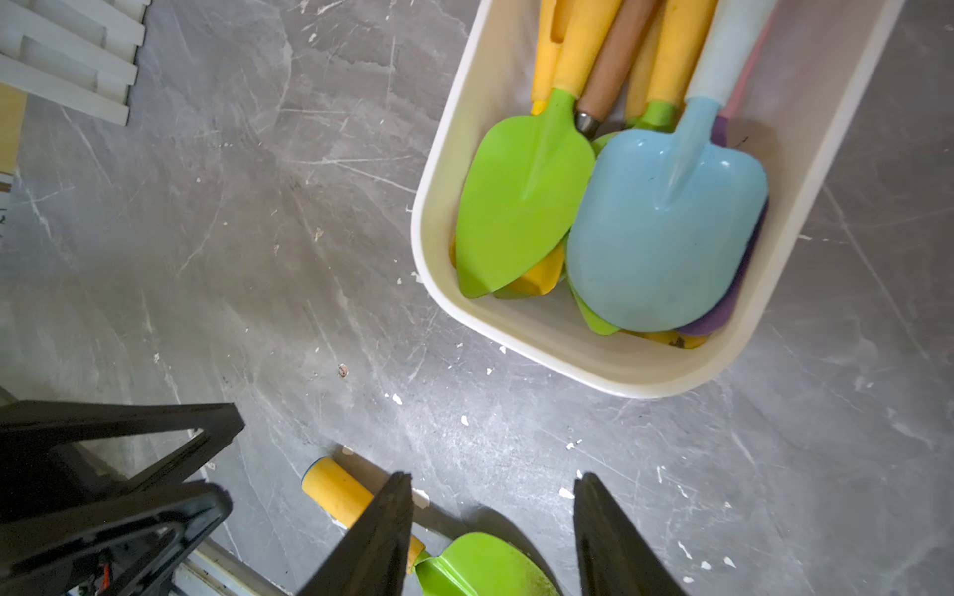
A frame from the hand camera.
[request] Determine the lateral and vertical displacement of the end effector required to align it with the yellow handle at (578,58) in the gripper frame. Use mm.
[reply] 44 mm right, then 113 mm up.
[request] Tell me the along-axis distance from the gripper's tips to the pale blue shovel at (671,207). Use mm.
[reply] 102 mm.
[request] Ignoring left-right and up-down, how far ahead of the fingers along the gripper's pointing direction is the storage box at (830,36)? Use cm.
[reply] 13.2 cm.
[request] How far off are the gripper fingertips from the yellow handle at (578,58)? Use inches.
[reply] 7.2 in.
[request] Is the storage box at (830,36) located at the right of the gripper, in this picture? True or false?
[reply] True.
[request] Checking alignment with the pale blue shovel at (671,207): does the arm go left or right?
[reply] Right.
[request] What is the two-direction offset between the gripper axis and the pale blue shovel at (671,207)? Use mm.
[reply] 88 mm right, then 52 mm up.
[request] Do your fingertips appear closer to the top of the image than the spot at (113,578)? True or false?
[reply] True.
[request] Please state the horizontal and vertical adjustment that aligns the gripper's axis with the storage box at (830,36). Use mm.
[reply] 160 mm right, then 122 mm up.
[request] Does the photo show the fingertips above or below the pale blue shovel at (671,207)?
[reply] Below.
